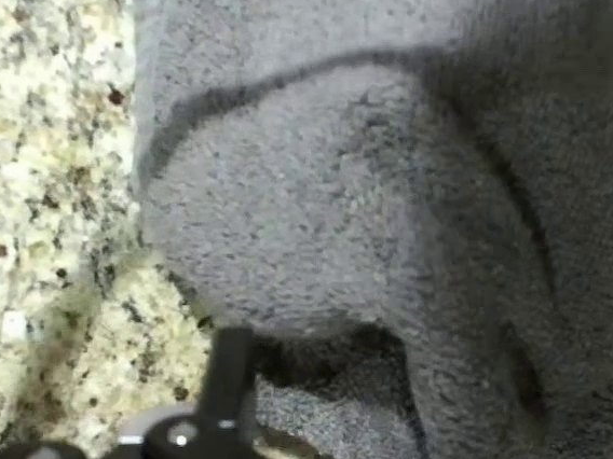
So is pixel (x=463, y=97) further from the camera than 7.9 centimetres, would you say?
Yes.
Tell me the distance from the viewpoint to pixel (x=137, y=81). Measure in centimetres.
About 25.3 centimetres.
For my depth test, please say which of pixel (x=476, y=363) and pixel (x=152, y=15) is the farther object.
Pixel (x=152, y=15).
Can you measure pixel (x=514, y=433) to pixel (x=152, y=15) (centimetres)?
About 16.5 centimetres.
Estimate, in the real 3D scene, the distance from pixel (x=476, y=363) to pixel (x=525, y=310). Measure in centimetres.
About 2.1 centimetres.
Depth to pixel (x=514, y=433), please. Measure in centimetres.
About 17.9 centimetres.
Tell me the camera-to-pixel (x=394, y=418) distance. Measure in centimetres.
About 20.9 centimetres.
